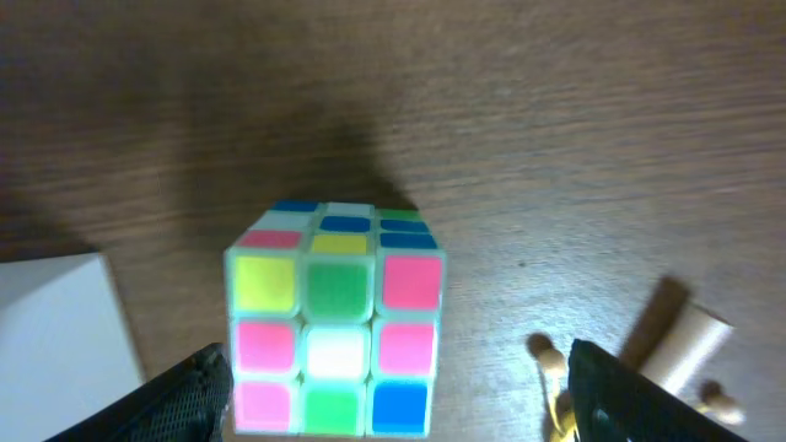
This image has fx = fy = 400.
Should the camera swing left or right to carry the beige cylinder at 700,332 away from the centre of the view?
Answer:
left
Would the left arm have the shorter reach to the beige cylinder at 700,332, if arms stood at the photo's left and right edges?
Answer:
no
Imagine walking toward the camera from a point far beyond both objects along its line of sight. Which would you reach second, the beige cylinder at 700,332 or the cube at 337,264?
Answer:
the cube
Considering only the cube at 337,264 and the beige cylinder at 700,332, is the cube at 337,264 in the foreground or the background?
Answer:
the foreground
